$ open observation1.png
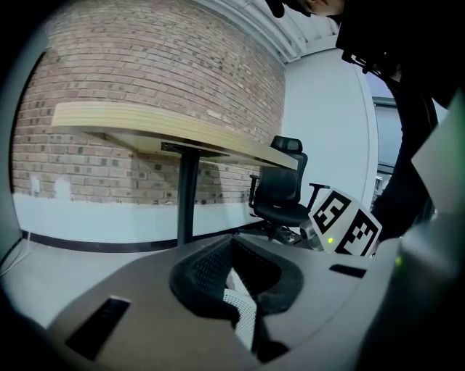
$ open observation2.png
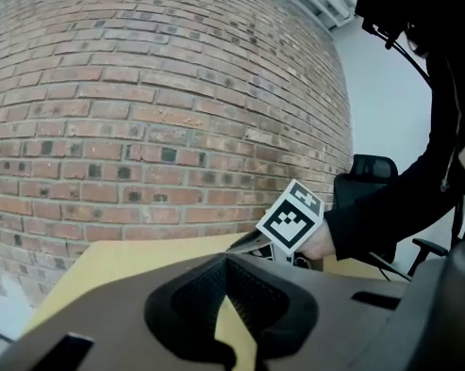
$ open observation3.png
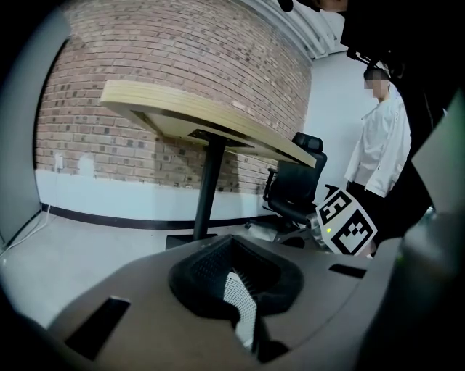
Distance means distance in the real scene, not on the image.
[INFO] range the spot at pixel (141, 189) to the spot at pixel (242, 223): 100.8 centimeters
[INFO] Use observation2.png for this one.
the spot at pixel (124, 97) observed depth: 30.5 centimeters
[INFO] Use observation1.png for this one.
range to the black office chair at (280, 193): 114.1 centimeters
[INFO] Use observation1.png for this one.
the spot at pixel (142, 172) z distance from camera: 58.4 centimeters
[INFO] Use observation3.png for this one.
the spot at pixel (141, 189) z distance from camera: 63.9 centimeters
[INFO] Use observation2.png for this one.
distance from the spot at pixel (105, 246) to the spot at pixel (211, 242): 28.9 centimeters
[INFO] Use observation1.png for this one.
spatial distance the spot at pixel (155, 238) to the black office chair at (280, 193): 123.4 centimeters
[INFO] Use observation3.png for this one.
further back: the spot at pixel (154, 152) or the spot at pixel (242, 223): the spot at pixel (242, 223)
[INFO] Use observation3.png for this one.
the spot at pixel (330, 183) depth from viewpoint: 101.8 centimeters
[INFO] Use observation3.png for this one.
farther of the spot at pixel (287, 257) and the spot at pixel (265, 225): the spot at pixel (265, 225)
